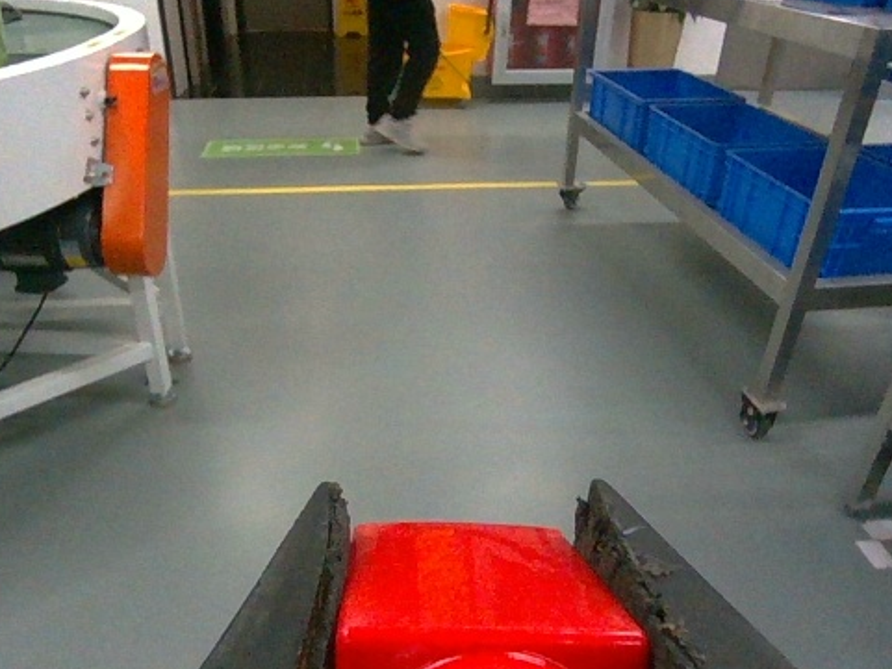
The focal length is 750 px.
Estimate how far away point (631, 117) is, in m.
2.372
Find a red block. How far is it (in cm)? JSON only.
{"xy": [481, 593], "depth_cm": 7.8}
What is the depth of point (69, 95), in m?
1.328
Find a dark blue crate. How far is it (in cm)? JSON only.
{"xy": [624, 93], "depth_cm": 239.9}
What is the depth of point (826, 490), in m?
1.584
